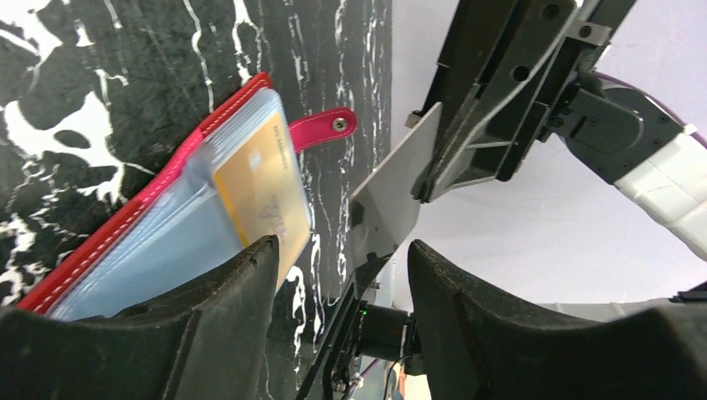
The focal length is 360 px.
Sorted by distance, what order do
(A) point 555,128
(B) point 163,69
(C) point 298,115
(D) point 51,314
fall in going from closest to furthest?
1. (D) point 51,314
2. (B) point 163,69
3. (C) point 298,115
4. (A) point 555,128

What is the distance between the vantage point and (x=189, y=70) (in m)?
0.142

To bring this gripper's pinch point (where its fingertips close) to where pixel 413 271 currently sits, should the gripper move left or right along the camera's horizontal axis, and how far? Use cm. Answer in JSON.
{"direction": "right", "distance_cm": 2.7}

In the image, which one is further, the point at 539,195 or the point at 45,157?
the point at 539,195

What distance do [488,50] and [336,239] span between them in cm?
21.9

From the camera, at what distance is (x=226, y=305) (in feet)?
0.283

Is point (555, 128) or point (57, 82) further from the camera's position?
point (555, 128)

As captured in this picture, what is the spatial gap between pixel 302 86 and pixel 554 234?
0.553m

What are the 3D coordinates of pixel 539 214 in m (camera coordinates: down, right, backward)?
(0.019, 0.326, -0.606)

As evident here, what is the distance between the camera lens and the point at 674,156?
25.4 centimetres

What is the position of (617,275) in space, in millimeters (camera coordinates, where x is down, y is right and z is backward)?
(124, 467, -615)

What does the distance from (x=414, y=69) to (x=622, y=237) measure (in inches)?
17.11

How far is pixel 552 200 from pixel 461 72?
494 mm

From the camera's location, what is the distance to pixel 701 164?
0.253 m

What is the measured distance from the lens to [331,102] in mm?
304

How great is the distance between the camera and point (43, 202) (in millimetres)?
95

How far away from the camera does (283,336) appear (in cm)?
25.5

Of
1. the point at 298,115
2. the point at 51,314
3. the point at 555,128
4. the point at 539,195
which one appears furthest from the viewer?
the point at 539,195

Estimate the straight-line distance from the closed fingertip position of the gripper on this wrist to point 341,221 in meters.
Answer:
0.214

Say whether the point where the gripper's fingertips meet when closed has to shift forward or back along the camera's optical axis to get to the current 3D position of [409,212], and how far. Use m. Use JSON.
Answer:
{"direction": "forward", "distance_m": 0.023}

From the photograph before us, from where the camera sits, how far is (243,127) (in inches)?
6.10

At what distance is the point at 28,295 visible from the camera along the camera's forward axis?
9.1 cm

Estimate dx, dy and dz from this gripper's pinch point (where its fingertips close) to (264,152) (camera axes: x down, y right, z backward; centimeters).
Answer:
(-4.1, -3.6, -1.8)

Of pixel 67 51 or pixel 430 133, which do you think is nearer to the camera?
pixel 67 51

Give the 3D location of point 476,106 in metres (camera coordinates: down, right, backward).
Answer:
(-0.048, 0.064, -0.178)

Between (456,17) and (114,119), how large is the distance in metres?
0.184

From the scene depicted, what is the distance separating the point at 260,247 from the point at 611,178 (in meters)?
0.278
